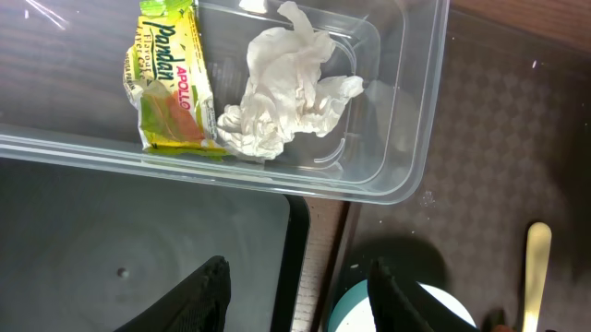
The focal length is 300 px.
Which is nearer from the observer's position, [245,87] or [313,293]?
[245,87]

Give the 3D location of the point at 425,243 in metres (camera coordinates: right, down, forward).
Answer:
(0.113, 0.069, 0.266)

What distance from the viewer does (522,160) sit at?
27.5 centimetres

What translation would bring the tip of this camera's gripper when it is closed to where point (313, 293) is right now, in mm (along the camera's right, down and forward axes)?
(14, 76, 164)

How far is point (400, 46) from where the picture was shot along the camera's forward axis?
0.614 ft

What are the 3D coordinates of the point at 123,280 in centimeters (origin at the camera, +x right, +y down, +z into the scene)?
(-14.0, 9.1, 23.8)

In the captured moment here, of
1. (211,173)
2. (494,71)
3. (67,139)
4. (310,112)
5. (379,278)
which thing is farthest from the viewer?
(494,71)

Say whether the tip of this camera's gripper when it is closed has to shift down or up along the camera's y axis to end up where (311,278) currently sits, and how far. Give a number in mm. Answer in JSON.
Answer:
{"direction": "down", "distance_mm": 63}

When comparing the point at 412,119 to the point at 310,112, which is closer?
the point at 412,119

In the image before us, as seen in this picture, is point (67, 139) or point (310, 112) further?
point (67, 139)

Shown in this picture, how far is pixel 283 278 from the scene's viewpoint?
252 millimetres

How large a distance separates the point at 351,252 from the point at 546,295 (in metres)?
0.198

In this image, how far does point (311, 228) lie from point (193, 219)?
0.098 m

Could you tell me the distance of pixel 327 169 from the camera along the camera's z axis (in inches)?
9.92

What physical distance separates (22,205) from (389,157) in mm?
272

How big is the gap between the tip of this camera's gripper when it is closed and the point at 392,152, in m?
0.105

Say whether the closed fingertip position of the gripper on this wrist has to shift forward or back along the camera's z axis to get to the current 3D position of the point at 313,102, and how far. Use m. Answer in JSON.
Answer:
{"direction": "forward", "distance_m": 0.105}

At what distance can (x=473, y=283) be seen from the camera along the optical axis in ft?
0.896

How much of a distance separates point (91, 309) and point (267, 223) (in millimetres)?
154

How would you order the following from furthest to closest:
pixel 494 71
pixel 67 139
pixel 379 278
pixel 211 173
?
1. pixel 494 71
2. pixel 67 139
3. pixel 211 173
4. pixel 379 278

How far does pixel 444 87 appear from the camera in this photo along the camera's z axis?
10.40 inches

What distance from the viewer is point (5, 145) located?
0.135m

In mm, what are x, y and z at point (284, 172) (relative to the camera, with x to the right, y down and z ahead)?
(-10, 5, 240)

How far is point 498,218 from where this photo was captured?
0.274 metres

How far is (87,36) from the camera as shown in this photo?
23.0 cm

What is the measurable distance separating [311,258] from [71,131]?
218mm

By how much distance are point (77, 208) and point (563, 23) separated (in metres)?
0.456
